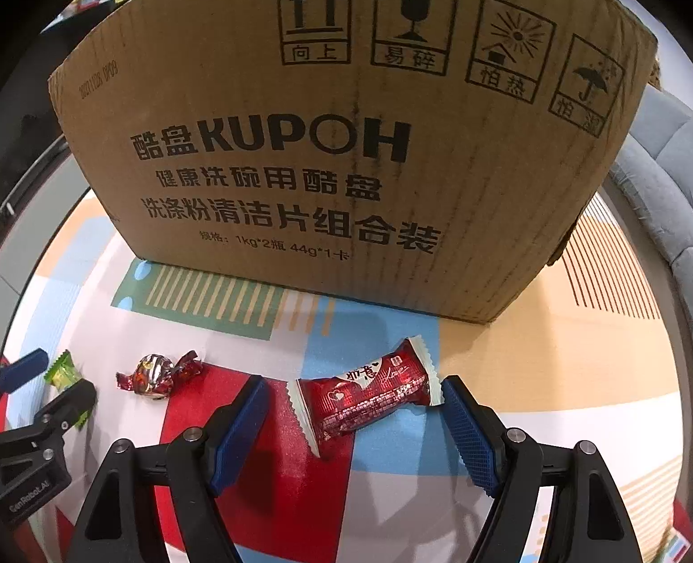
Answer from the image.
Let me know the depth of the spot at [434, 240]. Report lengths in centimeters. Answer: approximately 9.1 cm
depth of the spot at [455, 525]
Report lengths in centimeters. Answer: approximately 7.8 cm
Looking at this photo, what's the depth of the spot at [219, 240], in centimeters? Answer: approximately 11.9 cm
How far away from the viewer does the spot at [325, 208] sit, in centimeters? Answer: approximately 9.1 cm
What distance separates the spot at [392, 525] from the camera, in centimeters? Answer: approximately 8.1 cm
distance from the spot at [325, 208] to the spot at [455, 525], in centimeters? Answer: approximately 14.2 cm
